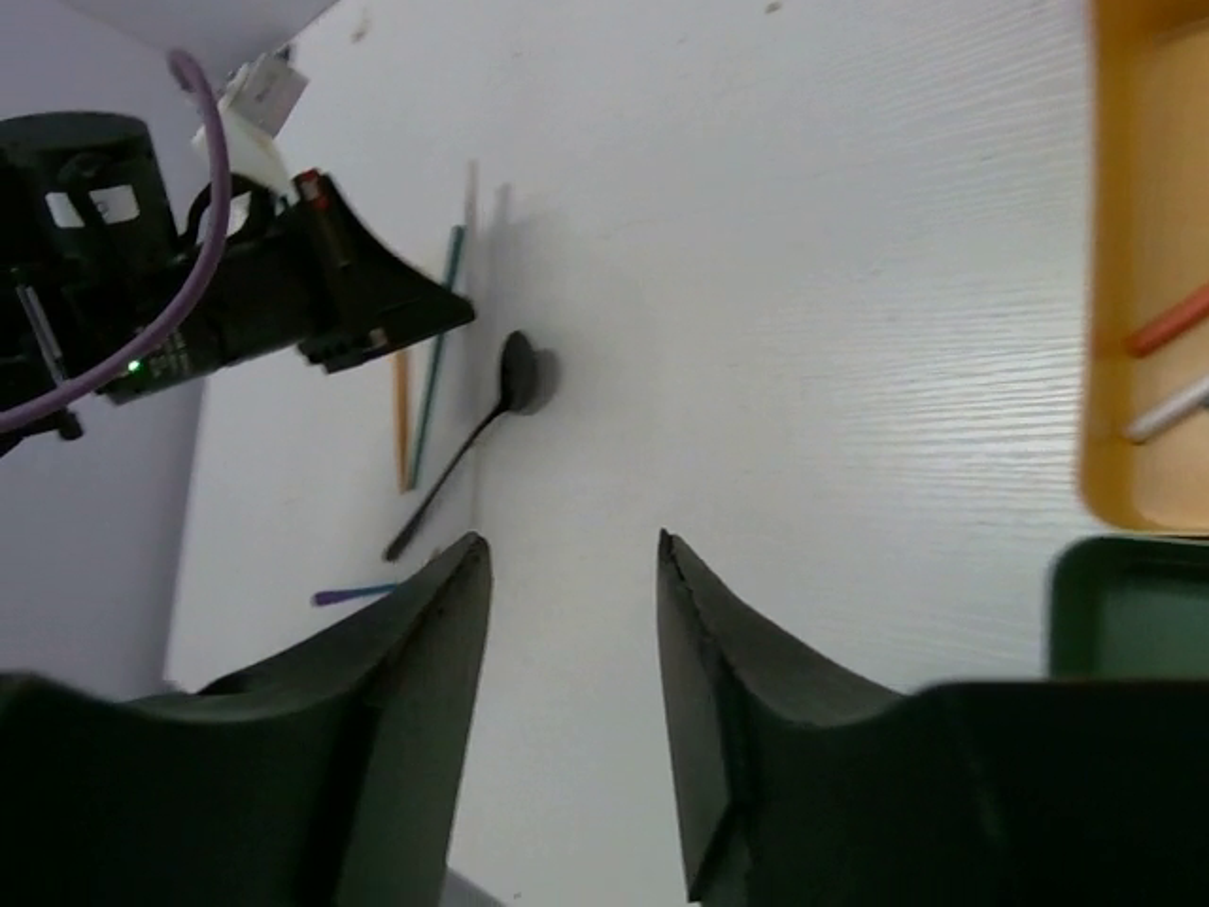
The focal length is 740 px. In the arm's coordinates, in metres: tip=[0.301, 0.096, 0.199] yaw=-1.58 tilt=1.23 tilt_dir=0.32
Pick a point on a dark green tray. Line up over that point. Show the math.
Dark green tray: pixel (1126, 596)
Going straight down, the gripper lands at: (916, 588)
Offset right in the picture ≈ 0.067 m
Offset up in the picture ≈ -0.004 m
Picture right, in the arm's axes = (cos(yaw), sin(yaw)) = (cos(-1.58), sin(-1.58)) = (-0.009, -1.000)
Picture up, in the arm's axes = (-sin(yaw), cos(yaw)) = (1.000, -0.009)
Move = offset right · picture right + offset up · picture up = 0.067 · (-0.009, -1.000) + (-0.004) · (1.000, -0.009) = (-0.005, -0.067) m
New position = tip + move = (0.301, 0.096) + (-0.005, -0.067) = (0.296, 0.029) m
Distance to move = √((-0.005)² + (-0.067)²) = 0.067 m
Lined up already (within 0.02 m)? 0.067 ≥ 0.02, so no
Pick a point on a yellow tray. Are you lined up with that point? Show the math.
Yellow tray: pixel (1153, 42)
Going straight down, the gripper lands at: (916, 588)
Offset right in the picture ≈ 0.098 m
Offset up in the picture ≈ 0.181 m
Picture right, in the arm's axes = (cos(yaw), sin(yaw)) = (cos(-1.58), sin(-1.58)) = (-0.009, -1.000)
Picture up, in the arm's axes = (-sin(yaw), cos(yaw)) = (1.000, -0.009)
Move = offset right · picture right + offset up · picture up = 0.098 · (-0.009, -1.000) + 0.181 · (1.000, -0.009) = (0.180, -0.100) m
New position = tip + move = (0.301, 0.096) + (0.180, -0.100) = (0.481, -0.004) m
Distance to move = √(0.180² + (-0.100)²) = 0.206 m
Lined up (within 0.02 m)? 0.206 ≥ 0.02, so no
